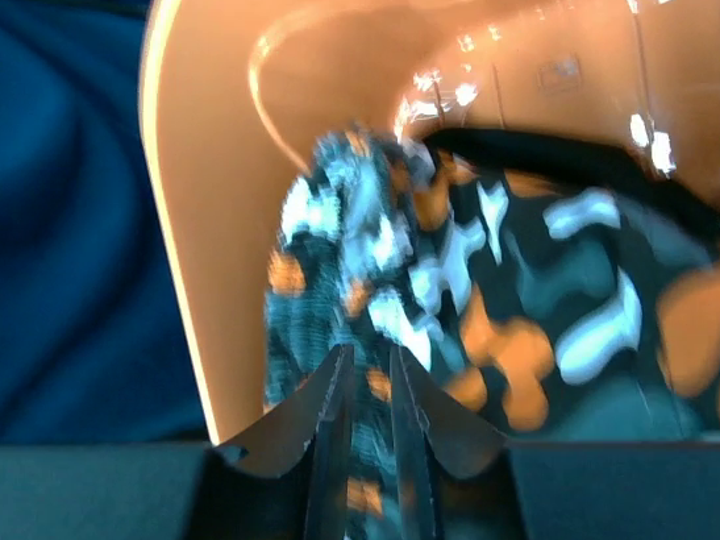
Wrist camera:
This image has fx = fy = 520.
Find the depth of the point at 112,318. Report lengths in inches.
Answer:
8.9 inches.
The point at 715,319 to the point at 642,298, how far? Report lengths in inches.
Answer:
0.8 inches.
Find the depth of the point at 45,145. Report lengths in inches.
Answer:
9.2 inches.
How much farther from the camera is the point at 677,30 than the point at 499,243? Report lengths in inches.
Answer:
1.1 inches.
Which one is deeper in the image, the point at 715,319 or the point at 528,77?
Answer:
The point at 528,77.
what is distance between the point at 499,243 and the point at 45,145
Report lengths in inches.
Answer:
7.9 inches.
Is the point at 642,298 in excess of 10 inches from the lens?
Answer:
No.
